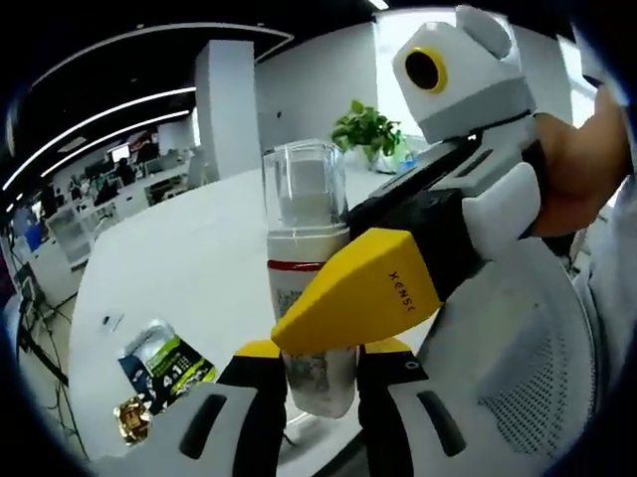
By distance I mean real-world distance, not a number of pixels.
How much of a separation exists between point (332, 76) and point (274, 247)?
10.062 ft

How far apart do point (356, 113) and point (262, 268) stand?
103.9cm

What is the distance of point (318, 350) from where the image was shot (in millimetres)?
55

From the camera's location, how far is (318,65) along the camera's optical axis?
223.9 cm

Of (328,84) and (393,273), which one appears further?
(328,84)

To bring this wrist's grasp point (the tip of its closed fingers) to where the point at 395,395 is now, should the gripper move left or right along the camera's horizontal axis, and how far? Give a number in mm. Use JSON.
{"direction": "right", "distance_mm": 27}

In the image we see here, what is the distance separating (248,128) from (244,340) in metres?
3.11

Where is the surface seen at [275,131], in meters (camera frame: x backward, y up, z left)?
(-3.228, 1.833, 0.809)

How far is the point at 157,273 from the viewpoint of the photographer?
1.129ft

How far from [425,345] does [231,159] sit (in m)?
3.04

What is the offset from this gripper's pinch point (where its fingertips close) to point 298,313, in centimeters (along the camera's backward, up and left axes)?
(7.1, 3.1, 0.4)

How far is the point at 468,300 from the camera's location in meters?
0.26

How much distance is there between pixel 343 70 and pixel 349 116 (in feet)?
5.89

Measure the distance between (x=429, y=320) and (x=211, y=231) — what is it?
52.7cm

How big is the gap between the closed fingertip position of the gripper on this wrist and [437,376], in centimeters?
17.2

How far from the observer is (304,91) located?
8.462 ft

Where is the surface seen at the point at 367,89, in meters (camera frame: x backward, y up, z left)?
(-2.061, 1.809, -0.552)

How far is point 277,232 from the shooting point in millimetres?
67

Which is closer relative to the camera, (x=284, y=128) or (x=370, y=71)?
(x=370, y=71)

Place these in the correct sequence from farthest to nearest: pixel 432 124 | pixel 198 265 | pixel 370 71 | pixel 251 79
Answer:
1. pixel 251 79
2. pixel 370 71
3. pixel 198 265
4. pixel 432 124

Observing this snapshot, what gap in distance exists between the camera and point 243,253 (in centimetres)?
40.3

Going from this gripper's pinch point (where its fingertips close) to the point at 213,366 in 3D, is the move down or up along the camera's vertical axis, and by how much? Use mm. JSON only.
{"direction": "down", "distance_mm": 100}

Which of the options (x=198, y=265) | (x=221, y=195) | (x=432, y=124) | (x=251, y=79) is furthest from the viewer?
(x=251, y=79)

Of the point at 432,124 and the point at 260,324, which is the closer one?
the point at 432,124

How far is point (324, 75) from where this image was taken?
227.1 centimetres

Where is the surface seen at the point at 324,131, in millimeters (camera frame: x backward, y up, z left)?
(-2691, 1498, -36)

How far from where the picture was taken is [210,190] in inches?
35.32
